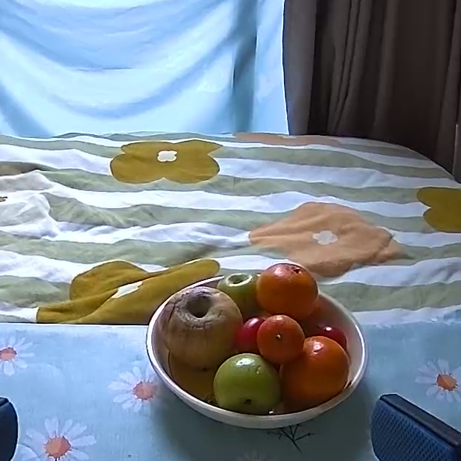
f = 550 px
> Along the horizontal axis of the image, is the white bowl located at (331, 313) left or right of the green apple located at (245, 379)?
right
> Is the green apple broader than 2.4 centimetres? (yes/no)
yes
